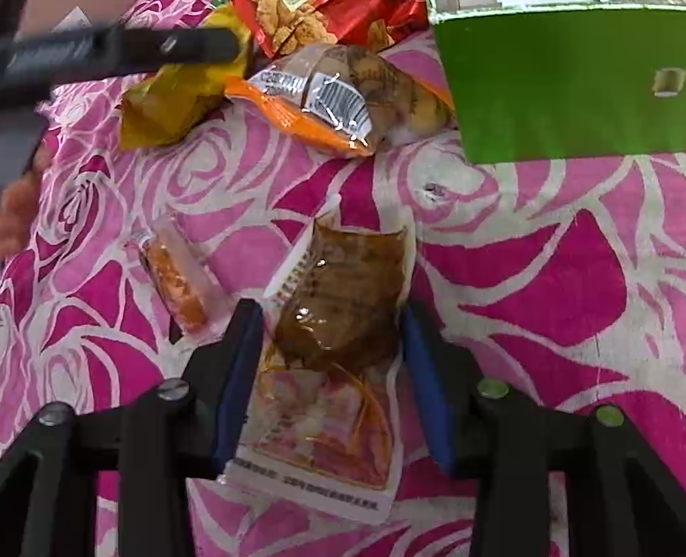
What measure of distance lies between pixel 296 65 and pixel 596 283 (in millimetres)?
124

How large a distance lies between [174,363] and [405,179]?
0.375 ft

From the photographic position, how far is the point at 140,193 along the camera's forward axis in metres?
0.207

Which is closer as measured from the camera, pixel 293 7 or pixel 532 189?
pixel 532 189

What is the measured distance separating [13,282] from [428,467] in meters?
0.286

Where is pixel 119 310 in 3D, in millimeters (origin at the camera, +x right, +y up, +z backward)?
(-104, -19, -173)

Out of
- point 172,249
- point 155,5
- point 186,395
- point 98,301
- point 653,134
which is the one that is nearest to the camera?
point 186,395

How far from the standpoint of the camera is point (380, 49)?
178 mm

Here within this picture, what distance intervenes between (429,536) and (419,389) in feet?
0.153

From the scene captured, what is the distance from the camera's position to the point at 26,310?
20.5 cm

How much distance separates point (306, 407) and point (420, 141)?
107 mm

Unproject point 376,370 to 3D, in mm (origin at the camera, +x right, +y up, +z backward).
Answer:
(9, -26, -112)

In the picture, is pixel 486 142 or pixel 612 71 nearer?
pixel 612 71

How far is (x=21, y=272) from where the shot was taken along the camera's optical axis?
226 mm

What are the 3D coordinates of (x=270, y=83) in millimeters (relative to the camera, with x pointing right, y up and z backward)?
(-26, 70, -134)

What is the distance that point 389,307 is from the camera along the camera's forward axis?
114mm

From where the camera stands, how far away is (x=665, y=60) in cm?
7.6

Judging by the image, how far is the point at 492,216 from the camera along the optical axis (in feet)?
0.427

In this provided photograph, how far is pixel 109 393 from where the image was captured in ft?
0.511

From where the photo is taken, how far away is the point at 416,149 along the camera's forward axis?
152 mm

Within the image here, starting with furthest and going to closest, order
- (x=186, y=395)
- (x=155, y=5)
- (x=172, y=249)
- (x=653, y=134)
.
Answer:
(x=155, y=5), (x=172, y=249), (x=653, y=134), (x=186, y=395)

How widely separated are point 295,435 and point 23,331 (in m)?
0.202

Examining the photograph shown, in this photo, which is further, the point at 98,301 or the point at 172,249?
the point at 98,301
